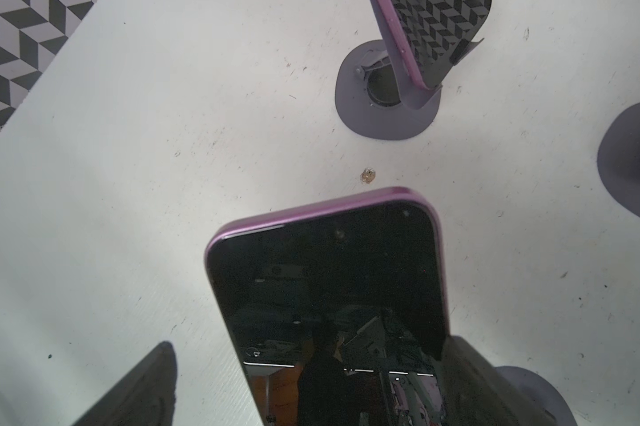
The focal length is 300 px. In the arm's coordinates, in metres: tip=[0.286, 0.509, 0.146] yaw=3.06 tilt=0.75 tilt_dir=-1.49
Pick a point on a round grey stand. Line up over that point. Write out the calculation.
Round grey stand: at (632, 133)
Spot straight below the gripper: (316, 313)
Error right in the image ≈ 0.224 m
Error up in the image ≈ 0.116 m
Image right, in the arm's axes = (cos(yaw), sin(yaw)) = (cos(3.06), sin(3.06)) = (-0.997, 0.082)
Image up, in the arm's axes = (-sin(yaw), cos(yaw)) = (-0.082, -0.997)
Move = error right · image right + error up · image up = 0.224 · (-0.997, 0.082) + 0.116 · (-0.082, -0.997) = (-0.233, -0.097) m
Target = tip + move = (0.286, 0.509) + (-0.233, -0.097) = (0.053, 0.412) m
Length of the move = √((-0.233)² + (-0.097)²) = 0.252 m
Lined up before the move (within 0.02 m)? 0.252 ≥ 0.02, so no
